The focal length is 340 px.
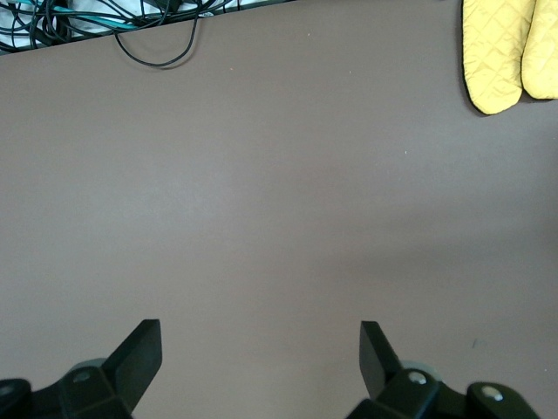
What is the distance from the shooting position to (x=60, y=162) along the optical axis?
637 millimetres

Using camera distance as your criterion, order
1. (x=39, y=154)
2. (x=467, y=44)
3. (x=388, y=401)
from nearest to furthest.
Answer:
1. (x=388, y=401)
2. (x=467, y=44)
3. (x=39, y=154)

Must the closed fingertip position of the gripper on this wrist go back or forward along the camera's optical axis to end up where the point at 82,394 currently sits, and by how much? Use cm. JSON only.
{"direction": "back", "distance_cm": 6.8}

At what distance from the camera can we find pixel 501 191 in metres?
0.615

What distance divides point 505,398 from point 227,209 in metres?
0.564

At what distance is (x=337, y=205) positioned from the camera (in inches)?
24.58

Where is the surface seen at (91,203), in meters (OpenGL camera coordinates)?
(-0.362, 0.018, -0.638)

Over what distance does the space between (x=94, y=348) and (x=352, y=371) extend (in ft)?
1.631

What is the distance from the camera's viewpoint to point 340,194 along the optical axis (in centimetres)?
62.4

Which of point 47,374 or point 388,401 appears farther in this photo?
point 47,374

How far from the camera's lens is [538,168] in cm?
61.2

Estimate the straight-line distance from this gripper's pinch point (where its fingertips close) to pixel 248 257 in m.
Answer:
0.471

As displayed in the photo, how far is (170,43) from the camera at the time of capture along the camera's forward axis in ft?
2.046

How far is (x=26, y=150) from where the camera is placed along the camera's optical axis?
0.638 m

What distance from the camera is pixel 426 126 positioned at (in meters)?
0.615

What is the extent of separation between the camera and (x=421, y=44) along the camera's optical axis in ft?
2.003

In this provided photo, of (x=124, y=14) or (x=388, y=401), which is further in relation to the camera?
(x=124, y=14)

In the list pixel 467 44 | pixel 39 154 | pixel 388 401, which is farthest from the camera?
pixel 39 154

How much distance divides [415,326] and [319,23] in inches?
23.11

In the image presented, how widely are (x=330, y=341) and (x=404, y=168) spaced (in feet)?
1.154

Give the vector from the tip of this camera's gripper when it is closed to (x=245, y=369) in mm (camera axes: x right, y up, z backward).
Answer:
(-59, -235, -476)

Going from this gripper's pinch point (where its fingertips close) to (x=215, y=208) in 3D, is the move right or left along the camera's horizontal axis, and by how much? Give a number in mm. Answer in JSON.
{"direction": "left", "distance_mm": 113}

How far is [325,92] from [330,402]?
58.1 cm

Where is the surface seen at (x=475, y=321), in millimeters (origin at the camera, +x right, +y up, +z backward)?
(361, -202, -625)

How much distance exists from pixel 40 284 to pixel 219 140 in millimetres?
443

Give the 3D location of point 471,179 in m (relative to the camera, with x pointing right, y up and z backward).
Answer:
(0.348, 0.062, -0.616)

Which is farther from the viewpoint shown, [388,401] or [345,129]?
[345,129]
